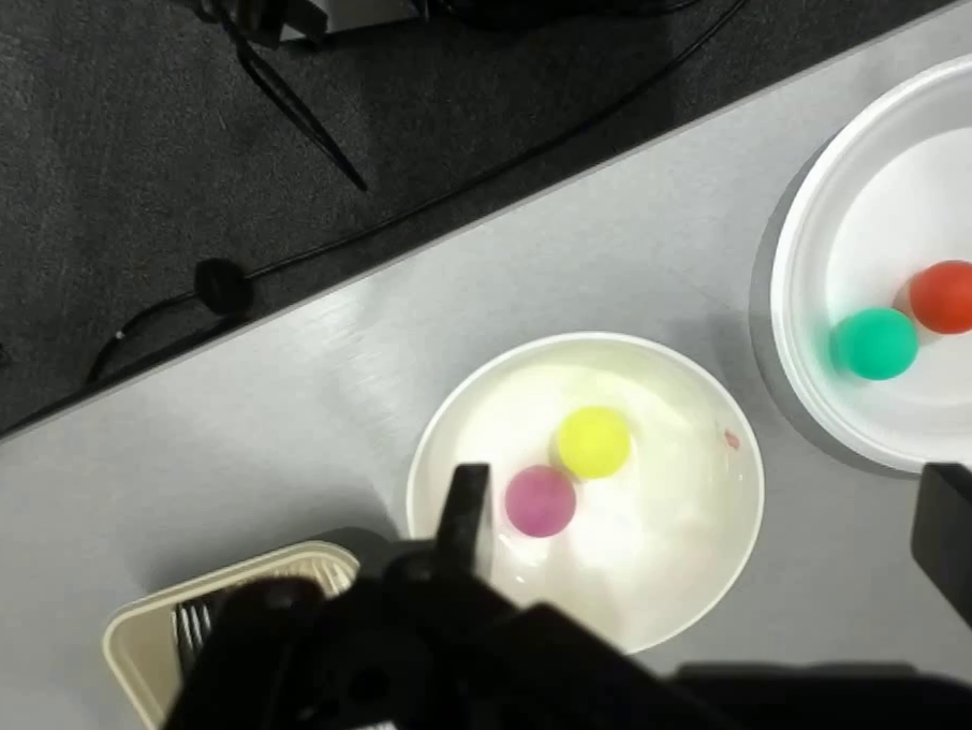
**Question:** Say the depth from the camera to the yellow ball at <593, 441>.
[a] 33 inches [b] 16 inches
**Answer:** b

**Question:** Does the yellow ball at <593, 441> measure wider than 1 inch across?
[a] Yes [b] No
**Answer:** a

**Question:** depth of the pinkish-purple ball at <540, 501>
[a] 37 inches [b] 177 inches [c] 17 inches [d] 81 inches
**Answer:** c

